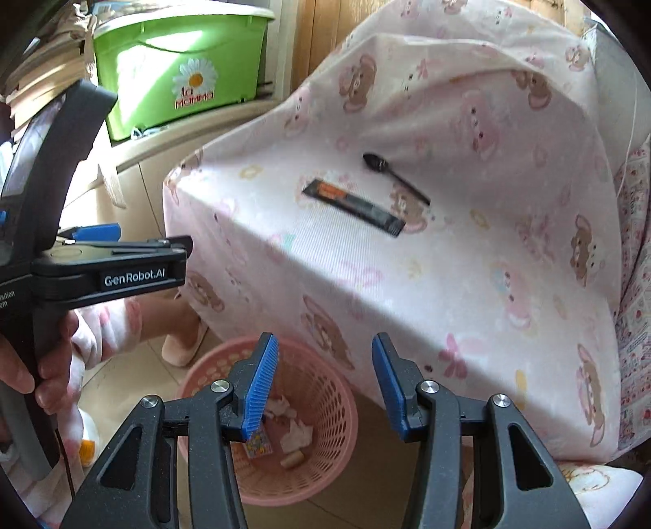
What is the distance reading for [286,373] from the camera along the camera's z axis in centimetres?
40.5

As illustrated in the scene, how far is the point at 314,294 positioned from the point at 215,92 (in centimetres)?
56.2

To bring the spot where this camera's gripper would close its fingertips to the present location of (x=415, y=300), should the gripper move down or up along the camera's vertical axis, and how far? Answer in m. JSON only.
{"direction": "up", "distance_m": 0.020}

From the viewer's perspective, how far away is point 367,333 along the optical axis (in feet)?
0.519

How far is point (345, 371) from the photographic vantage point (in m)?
0.242

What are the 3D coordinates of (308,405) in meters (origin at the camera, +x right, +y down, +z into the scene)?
(-0.032, 0.256, 0.444)

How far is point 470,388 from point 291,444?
42.6cm

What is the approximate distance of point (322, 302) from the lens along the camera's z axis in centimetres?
17.1

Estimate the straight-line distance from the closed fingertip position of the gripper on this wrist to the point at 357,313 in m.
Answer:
0.034

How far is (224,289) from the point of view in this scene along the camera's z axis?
350mm

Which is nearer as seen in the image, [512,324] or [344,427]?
[512,324]

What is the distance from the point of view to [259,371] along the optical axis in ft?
0.288

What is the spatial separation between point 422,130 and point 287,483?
0.528 meters

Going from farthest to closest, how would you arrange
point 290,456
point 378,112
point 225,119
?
point 225,119 → point 290,456 → point 378,112

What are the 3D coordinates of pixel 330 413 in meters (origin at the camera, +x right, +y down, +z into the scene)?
(0.010, 0.223, 0.359)

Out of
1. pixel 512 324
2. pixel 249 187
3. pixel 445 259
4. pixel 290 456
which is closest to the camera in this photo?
pixel 512 324

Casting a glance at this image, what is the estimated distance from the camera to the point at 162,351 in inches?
19.65

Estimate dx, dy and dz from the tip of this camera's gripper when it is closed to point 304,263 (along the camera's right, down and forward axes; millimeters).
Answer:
(-15, -44, 38)

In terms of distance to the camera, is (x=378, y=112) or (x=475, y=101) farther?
(x=378, y=112)

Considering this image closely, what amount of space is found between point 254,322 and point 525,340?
1.174ft

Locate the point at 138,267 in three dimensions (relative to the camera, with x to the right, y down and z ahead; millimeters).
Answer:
(-92, -4, 99)

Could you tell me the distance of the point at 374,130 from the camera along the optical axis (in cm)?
29.7

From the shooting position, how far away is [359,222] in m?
0.207

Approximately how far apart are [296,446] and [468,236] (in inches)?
18.48

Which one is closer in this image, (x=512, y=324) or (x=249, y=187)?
(x=512, y=324)

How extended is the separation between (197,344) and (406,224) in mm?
539

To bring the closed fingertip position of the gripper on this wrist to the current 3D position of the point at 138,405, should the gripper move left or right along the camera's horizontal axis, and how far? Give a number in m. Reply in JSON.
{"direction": "left", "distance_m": 0.063}
